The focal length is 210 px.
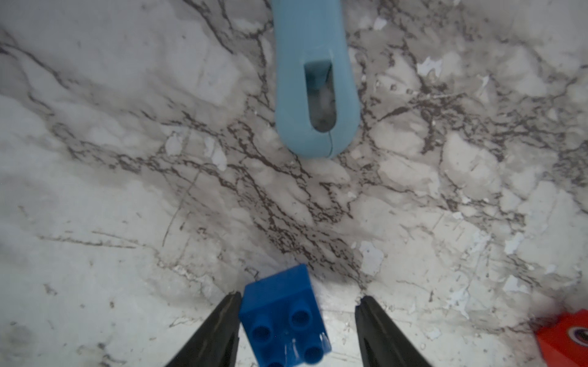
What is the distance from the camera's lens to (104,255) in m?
0.093

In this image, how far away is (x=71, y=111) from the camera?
3.29 inches

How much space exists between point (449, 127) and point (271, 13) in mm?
95

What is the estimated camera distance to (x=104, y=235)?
0.092 meters

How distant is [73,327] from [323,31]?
163 mm

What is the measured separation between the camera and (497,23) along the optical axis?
96 millimetres

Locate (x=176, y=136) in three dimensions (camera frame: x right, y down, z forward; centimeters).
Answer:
(-5.2, -2.0, 8.9)

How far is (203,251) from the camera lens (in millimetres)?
97

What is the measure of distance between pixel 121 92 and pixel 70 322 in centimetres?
10.2

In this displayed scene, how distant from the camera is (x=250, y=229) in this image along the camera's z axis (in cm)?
9.8

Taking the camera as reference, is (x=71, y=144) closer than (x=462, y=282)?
Yes

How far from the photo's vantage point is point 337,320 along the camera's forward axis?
0.110 m

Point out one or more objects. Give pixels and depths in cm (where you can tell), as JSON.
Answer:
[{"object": "scoop", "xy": [314, 95]}, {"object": "blue square brick", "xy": [283, 317], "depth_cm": 8.2}]

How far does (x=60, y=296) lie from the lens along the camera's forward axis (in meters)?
0.094

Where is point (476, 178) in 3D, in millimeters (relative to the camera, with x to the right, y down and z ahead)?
(93, -4, 106)

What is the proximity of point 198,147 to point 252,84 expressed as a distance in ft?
0.114

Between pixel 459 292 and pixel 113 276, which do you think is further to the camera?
pixel 459 292
